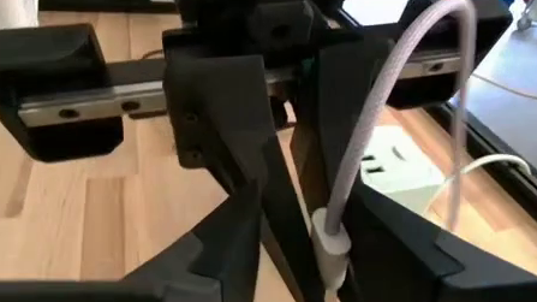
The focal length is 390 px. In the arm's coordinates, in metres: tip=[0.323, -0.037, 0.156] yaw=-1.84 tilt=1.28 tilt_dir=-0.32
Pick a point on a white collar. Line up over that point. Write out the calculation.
White collar: at (330, 240)
Where the gripper would land: (305, 202)
Gap right in the picture ~ 0.005 m
Gap up in the picture ~ -0.012 m
Picture right, in the arm's axes = (cos(yaw), sin(yaw)) = (cos(-1.84), sin(-1.84)) = (-0.266, -0.964)
Picture up, in the arm's axes = (-sin(yaw), cos(yaw)) = (0.964, -0.266)
Move = gap right * picture right + gap up * picture up = 0.005 * (-0.266, -0.964) + (-0.012) * (0.964, -0.266) = (-0.013, -0.002) m
Target = tip + move = (0.323, -0.037) + (-0.013, -0.002) = (0.310, -0.039) m
Distance to move = sqrt((-0.013)**2 + (-0.002)**2) = 0.013 m
Lined up to begin with (within 0.02 m)? 0.013 < 0.02, so yes
